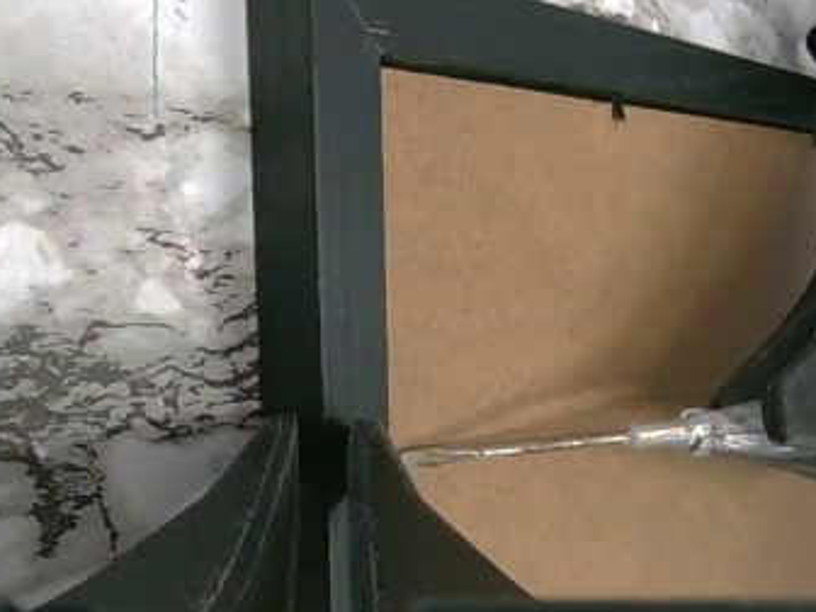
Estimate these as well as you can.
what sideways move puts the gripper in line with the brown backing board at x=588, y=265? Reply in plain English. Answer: Estimate: 5.5 centimeters to the right.
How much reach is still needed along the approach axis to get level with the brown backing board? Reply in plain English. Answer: The brown backing board is 6.1 centimeters ahead.
